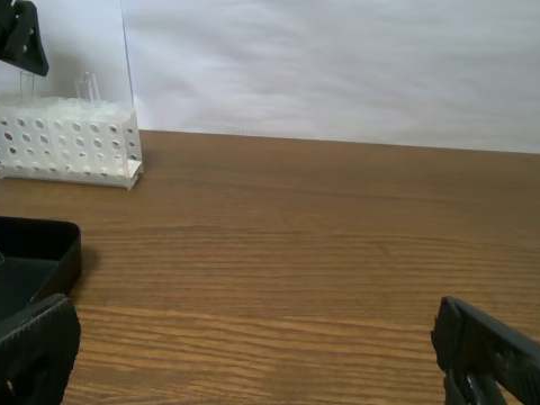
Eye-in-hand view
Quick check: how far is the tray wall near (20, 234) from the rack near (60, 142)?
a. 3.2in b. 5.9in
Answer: b. 5.9in
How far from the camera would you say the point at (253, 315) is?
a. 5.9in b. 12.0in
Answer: b. 12.0in
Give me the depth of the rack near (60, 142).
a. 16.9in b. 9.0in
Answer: a. 16.9in
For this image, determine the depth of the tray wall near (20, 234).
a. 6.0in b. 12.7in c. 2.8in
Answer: b. 12.7in
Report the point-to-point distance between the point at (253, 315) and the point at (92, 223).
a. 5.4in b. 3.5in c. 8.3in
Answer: c. 8.3in
